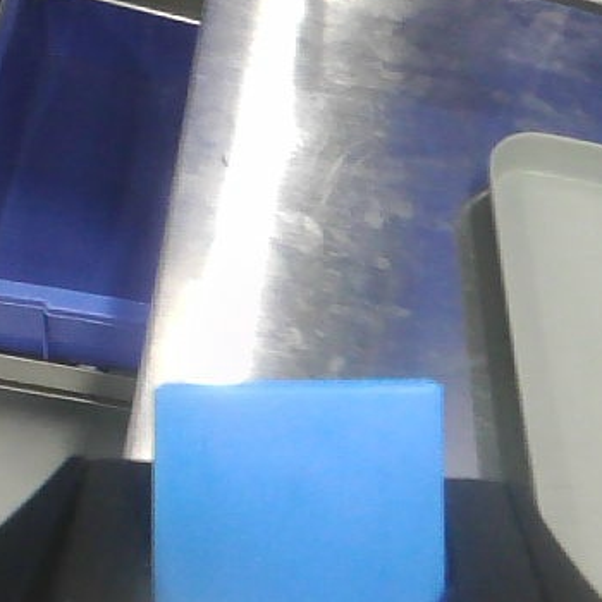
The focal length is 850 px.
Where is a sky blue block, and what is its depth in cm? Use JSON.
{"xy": [301, 506], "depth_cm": 9.7}
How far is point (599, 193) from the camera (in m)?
0.410
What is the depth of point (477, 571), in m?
0.094
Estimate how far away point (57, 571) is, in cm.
9.1
